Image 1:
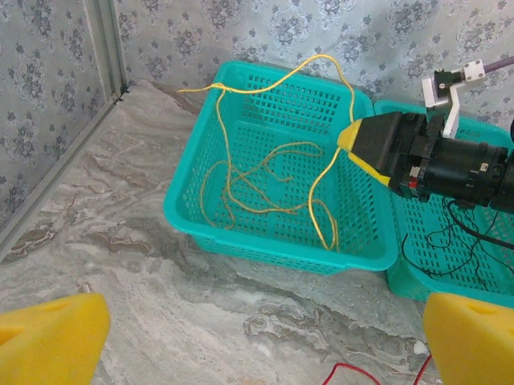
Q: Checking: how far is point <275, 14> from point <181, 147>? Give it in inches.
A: 10.5 inches
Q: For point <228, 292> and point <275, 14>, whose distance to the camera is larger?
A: point <275, 14>
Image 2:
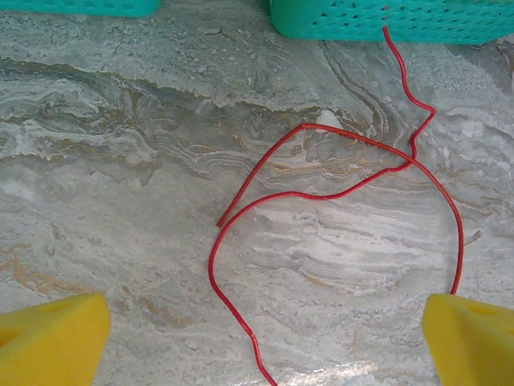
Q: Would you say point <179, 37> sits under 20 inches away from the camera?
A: yes
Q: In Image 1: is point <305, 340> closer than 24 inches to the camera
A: yes
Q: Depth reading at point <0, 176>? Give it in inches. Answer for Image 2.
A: 6.9 inches
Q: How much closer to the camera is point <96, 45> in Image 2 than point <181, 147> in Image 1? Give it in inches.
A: 13.2 inches
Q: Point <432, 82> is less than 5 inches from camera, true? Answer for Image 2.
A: no
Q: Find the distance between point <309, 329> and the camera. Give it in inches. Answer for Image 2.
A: 8.2 inches
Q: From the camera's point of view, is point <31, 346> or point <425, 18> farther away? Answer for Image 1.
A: point <425, 18>
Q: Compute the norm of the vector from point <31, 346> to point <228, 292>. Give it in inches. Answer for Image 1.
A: 13.4 inches
